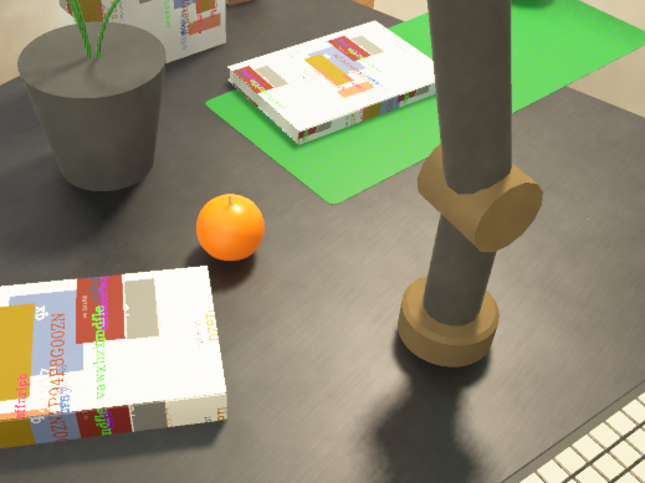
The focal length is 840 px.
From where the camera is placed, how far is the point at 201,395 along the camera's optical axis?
0.618 m

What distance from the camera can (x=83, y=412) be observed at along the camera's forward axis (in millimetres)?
603

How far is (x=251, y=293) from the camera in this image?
74.1cm

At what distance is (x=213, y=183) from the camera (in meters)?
0.850

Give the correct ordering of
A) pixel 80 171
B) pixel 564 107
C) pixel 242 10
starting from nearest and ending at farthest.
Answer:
pixel 80 171 → pixel 564 107 → pixel 242 10

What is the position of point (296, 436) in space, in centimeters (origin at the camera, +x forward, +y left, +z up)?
(63.7, 2.0, -14.7)

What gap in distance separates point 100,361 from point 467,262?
11.33 inches

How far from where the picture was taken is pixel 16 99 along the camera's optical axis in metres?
0.937

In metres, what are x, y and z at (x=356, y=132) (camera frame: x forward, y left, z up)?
(0.928, -0.037, 0.120)

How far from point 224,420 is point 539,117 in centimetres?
53.8

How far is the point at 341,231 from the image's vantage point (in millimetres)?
808

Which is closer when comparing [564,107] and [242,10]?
[564,107]

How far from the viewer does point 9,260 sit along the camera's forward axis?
29.63 inches

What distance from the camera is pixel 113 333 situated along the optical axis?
0.656m

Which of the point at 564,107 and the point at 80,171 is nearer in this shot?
the point at 80,171

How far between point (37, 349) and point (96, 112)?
22.7 centimetres

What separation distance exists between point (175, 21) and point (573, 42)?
0.510 meters
